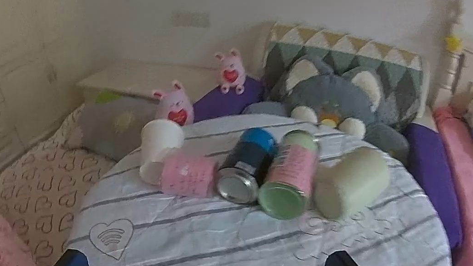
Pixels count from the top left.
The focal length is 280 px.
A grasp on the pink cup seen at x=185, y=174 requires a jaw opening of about 7.0cm.
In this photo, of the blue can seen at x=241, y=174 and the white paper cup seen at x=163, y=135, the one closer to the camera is the blue can.
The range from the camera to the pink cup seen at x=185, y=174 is 37.6cm.
